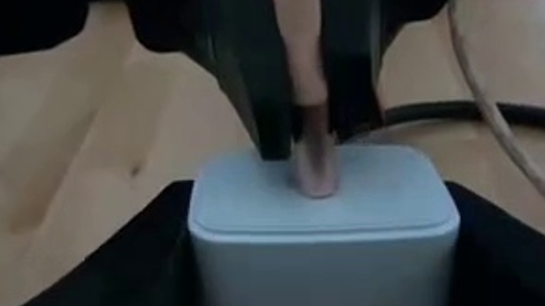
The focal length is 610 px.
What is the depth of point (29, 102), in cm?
38.2
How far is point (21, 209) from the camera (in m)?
0.294
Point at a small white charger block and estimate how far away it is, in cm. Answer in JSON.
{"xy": [322, 269], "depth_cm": 7.8}
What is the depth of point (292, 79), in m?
0.079
